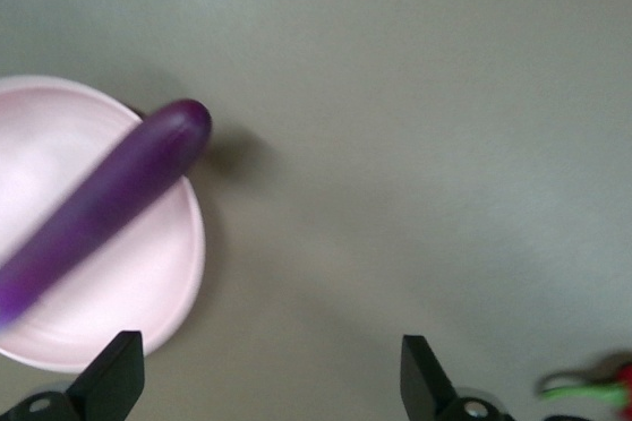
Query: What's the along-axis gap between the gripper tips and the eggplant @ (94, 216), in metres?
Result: ~0.088 m.
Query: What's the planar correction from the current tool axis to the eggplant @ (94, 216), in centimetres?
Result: Left by 10.7 cm; up by 4.2 cm.
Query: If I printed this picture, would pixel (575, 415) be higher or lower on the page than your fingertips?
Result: Lower.
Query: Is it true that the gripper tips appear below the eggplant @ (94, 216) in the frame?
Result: Yes.
